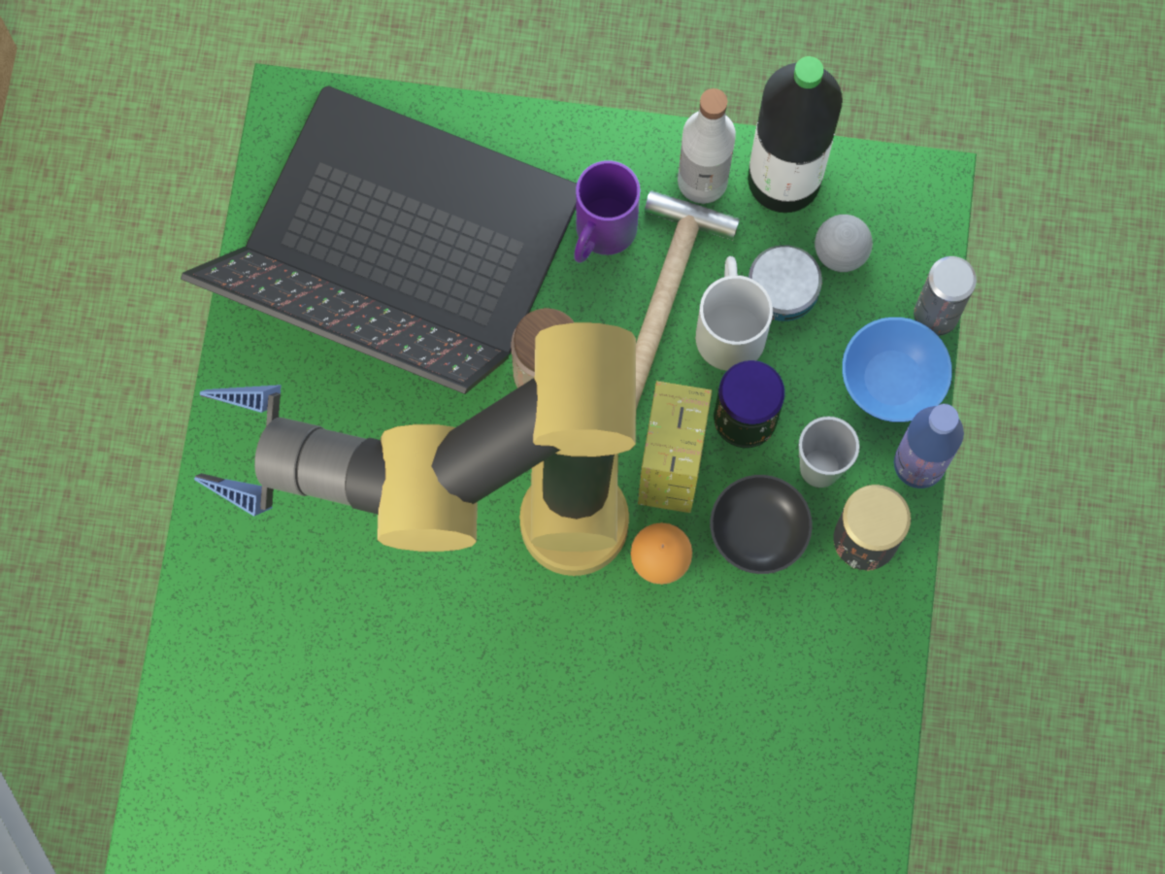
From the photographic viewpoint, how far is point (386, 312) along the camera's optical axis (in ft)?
8.984

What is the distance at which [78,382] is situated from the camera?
12.130 feet

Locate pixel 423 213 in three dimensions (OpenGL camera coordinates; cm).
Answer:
(-18.7, 26.4, -280.7)

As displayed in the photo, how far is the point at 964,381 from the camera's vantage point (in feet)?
12.147

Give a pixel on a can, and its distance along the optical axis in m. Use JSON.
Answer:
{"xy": [748, 403], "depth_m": 2.644}

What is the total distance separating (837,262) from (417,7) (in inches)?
52.90

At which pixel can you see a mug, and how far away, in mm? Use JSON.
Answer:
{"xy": [733, 319], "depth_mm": 2782}

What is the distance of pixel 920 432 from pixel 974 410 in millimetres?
1124

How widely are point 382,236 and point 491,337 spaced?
7.10 inches

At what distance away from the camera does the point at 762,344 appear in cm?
272.8

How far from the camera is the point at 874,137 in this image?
12.505 feet

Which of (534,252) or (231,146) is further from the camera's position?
(231,146)

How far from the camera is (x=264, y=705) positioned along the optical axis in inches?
104.81

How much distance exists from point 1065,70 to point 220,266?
1.714 meters

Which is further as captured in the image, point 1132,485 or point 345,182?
point 1132,485

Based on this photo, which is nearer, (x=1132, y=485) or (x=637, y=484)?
(x=637, y=484)

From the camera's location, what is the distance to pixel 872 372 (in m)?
2.765

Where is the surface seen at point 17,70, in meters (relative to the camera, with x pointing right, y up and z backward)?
(-0.911, 0.591, -3.838)

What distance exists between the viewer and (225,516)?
272.1 centimetres
